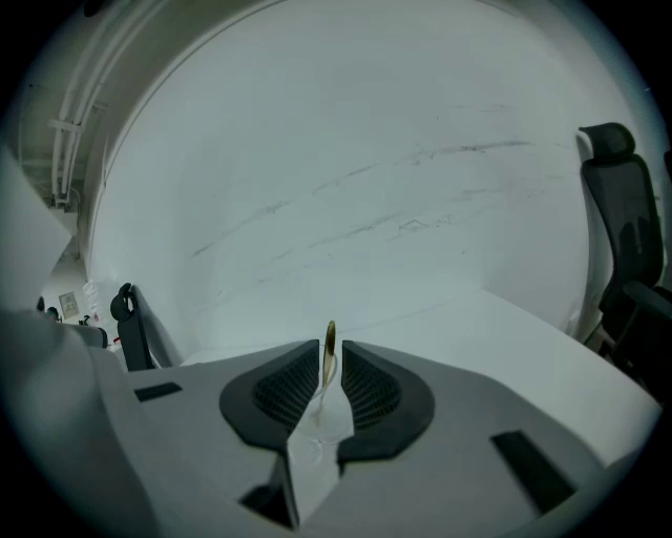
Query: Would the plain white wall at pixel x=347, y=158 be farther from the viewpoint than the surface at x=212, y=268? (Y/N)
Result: N.
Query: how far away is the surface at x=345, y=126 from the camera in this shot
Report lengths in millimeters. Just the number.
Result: 272
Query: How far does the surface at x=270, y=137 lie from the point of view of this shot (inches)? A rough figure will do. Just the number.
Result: 12
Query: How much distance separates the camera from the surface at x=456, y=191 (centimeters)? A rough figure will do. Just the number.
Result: 27
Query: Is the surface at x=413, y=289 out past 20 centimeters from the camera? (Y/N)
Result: Y.
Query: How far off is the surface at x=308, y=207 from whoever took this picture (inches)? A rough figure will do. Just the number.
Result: 12
